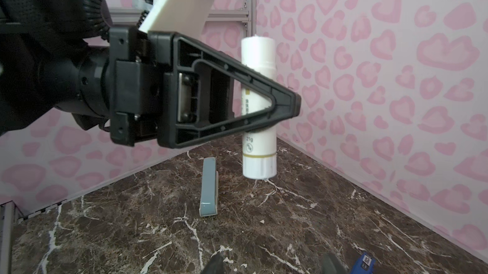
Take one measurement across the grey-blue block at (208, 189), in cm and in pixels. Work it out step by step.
Real size ≈ 14.8 cm
Edge pixels: (207, 216), (211, 157)
Size in pixels = √((211 - 207)² + (216 - 157)²) = 59 px
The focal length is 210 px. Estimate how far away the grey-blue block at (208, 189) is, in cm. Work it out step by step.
Depth = focal length · real size / size in pixels = 210 · 14.8 / 59 = 52.7 cm
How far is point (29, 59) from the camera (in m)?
0.152
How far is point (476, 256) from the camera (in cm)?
45.7
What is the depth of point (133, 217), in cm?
49.2
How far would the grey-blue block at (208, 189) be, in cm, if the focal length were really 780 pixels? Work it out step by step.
Depth = focal length · real size / size in pixels = 780 · 14.8 / 59 = 195.7 cm
